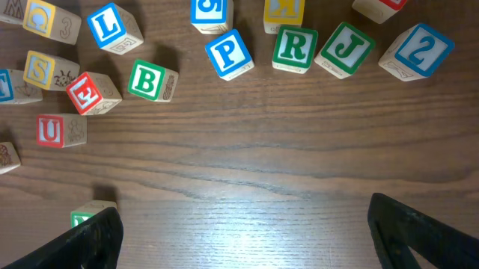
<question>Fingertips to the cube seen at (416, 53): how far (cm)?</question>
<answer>17.9 centimetres</answer>
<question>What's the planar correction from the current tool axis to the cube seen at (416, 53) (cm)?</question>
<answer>12.9 centimetres to the right, 5.1 centimetres up</answer>
